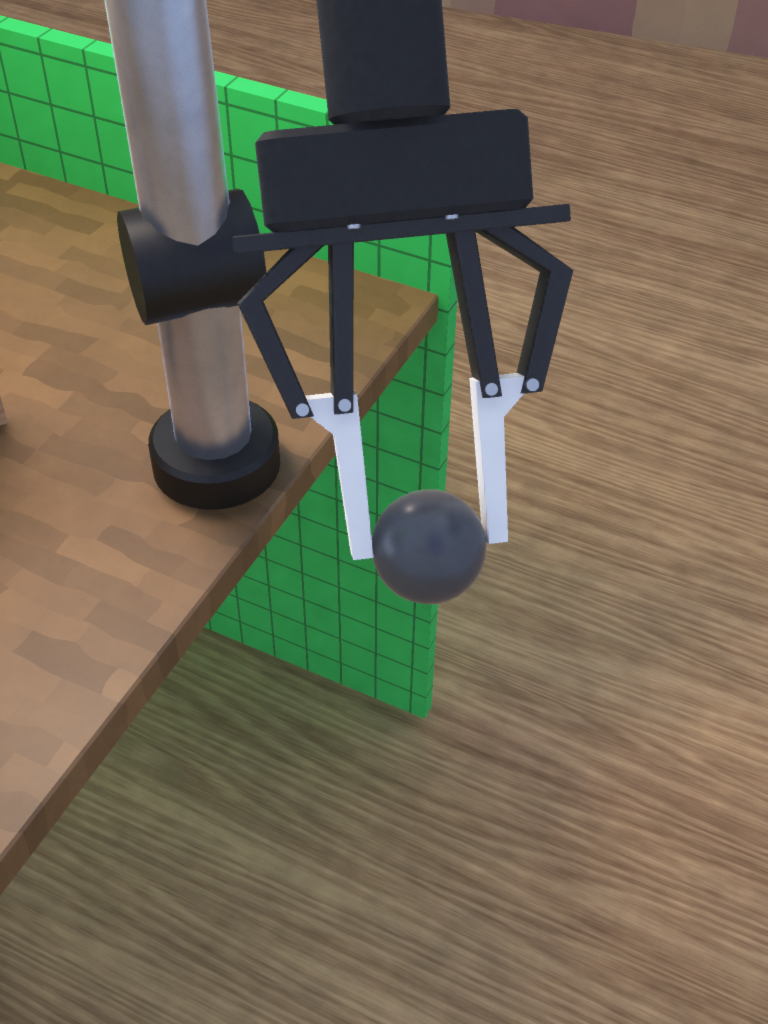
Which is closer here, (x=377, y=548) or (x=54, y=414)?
(x=377, y=548)

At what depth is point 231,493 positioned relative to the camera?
0.91 meters

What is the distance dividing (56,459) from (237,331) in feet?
0.67

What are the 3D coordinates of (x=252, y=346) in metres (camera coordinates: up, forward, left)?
(0.139, 1.053, 0.110)

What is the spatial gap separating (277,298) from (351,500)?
675mm

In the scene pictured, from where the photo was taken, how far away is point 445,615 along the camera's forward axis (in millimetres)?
1682

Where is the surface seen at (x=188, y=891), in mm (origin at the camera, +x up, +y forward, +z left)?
(-424, 1405, 218)

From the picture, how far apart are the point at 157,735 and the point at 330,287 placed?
118.8 cm

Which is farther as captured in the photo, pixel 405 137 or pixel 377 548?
pixel 377 548

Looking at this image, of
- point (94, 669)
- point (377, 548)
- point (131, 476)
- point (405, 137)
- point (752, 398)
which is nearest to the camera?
point (405, 137)

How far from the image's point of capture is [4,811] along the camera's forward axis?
748 mm

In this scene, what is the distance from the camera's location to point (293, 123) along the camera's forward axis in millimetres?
1054

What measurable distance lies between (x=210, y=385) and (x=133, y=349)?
8.52 inches

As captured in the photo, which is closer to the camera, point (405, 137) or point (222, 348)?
point (405, 137)

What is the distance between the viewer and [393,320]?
1079mm

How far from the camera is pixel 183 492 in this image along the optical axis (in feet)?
2.98

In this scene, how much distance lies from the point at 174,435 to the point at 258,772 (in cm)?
69.7

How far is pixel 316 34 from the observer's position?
9.338 ft

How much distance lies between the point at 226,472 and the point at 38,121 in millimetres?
495

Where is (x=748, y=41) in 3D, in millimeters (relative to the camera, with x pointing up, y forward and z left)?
(1040, 2778, -806)

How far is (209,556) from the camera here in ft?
2.92

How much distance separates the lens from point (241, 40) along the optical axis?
282.2 centimetres

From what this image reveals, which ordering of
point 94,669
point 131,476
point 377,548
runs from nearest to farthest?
point 377,548, point 94,669, point 131,476
